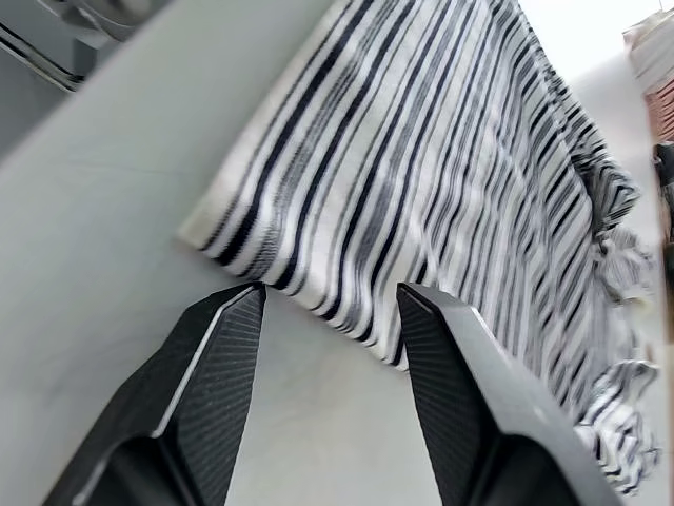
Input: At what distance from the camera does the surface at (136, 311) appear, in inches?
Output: 3.3 inches
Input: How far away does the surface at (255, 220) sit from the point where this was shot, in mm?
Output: 89 millimetres
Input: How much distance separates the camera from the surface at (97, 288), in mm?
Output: 81 millimetres
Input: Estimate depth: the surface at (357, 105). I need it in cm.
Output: 12.6 centimetres
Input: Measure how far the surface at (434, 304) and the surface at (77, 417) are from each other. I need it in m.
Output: 0.089 metres
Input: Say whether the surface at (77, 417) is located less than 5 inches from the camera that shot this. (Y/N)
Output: Y
